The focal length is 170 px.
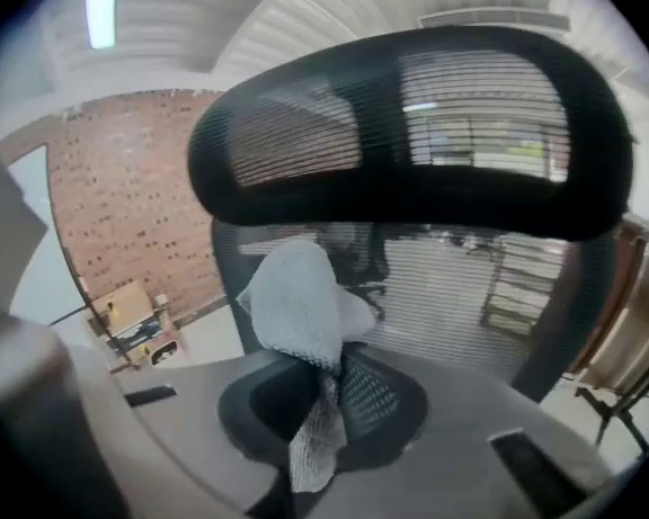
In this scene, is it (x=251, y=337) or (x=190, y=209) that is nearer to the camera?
(x=251, y=337)

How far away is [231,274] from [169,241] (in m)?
1.70

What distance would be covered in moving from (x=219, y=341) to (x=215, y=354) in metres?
0.14

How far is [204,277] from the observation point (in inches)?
62.75

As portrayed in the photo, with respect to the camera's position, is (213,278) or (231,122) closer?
(231,122)

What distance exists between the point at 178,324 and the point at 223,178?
208.1 centimetres

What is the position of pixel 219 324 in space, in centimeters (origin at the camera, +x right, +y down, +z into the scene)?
(-106.7, 66.2, 150.8)

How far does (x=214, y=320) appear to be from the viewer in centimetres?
155.4

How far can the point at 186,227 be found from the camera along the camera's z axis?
138.2 centimetres

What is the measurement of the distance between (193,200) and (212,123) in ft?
5.83

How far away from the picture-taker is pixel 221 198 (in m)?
0.16

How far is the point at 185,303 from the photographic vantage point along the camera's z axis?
4.833 feet

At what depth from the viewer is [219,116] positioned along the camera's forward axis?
0.380 feet

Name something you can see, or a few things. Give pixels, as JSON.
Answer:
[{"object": "grey cloth", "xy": [299, 304]}]

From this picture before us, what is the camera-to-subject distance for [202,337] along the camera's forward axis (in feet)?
4.45

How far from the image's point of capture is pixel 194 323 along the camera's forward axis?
1502 millimetres

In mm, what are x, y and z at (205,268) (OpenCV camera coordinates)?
(-1255, 96, 1591)
